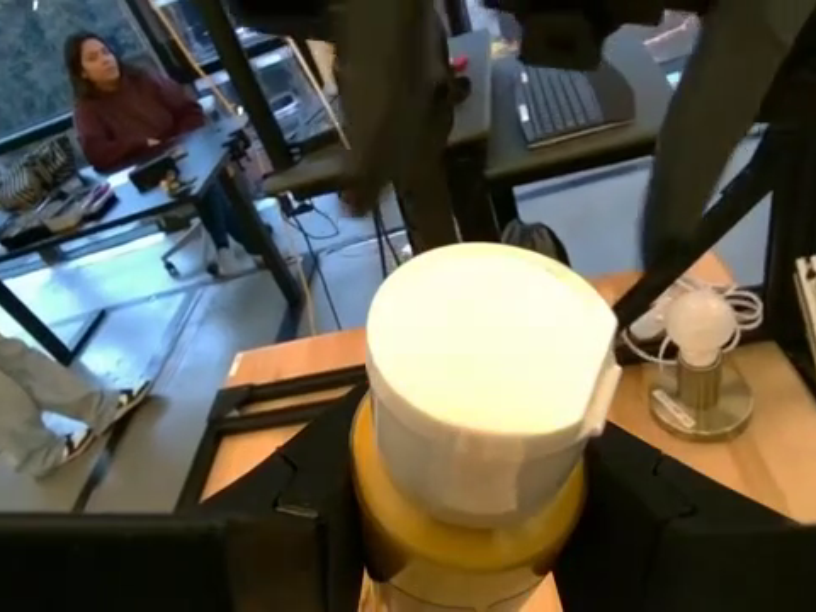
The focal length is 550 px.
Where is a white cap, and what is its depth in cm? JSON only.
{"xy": [492, 371], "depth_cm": 5.5}
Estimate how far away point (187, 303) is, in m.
2.956
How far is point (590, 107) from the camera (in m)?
1.005
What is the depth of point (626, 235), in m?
2.168
